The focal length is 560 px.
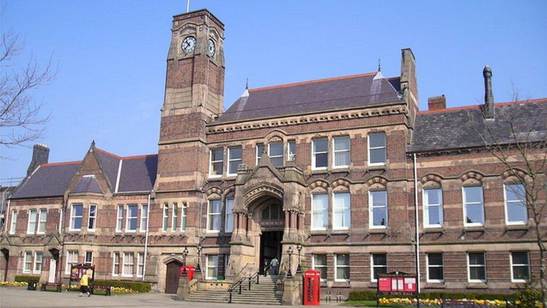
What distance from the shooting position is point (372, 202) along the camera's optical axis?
3425cm

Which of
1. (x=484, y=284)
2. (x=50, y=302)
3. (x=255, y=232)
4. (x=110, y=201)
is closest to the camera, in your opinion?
(x=50, y=302)

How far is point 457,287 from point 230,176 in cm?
1632

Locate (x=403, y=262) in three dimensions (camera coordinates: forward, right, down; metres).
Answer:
(32.41, 7.48, 6.24)

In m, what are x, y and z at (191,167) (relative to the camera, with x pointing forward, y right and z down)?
(39.66, -5.77, 0.94)

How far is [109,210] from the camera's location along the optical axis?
43.1 meters

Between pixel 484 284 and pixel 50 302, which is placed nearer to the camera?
pixel 50 302

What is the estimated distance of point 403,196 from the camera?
33188 millimetres

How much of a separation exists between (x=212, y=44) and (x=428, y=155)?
1879 centimetres

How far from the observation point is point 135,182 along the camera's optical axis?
144ft

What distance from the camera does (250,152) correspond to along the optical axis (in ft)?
126

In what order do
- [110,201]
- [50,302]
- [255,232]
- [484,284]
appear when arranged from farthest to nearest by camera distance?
[110,201] > [255,232] > [484,284] > [50,302]

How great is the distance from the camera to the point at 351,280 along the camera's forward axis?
33375 mm

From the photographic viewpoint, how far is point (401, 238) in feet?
107

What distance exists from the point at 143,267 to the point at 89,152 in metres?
10.6

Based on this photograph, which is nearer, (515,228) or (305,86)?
(515,228)

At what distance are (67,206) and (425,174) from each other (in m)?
26.9

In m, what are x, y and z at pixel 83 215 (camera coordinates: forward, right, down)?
(42.31, -14.22, 4.58)

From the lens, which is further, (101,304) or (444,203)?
(444,203)

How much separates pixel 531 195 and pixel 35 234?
37.8 m

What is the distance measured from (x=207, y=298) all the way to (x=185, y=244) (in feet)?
24.1

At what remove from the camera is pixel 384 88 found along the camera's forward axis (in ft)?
123

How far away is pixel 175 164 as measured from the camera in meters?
40.5
